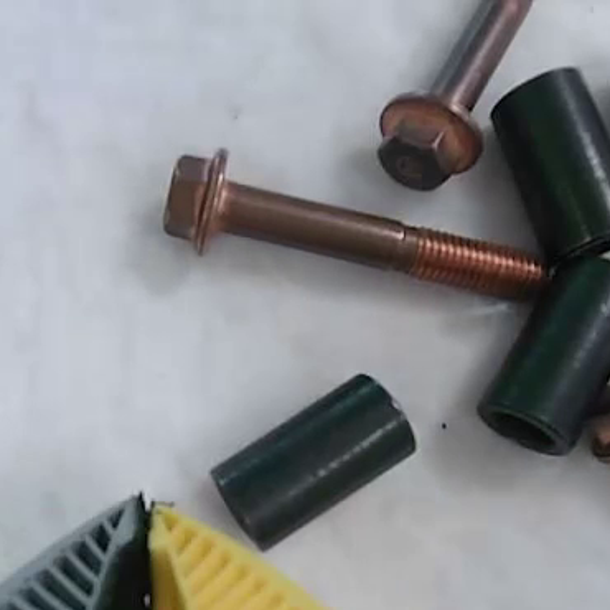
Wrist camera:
the lone black sleeve grasp width = 0.018 m
longest side of the lone black sleeve = 0.038 m
camera range to the lone black sleeve = 0.141 m
depth reading for the bolt = 0.147 m
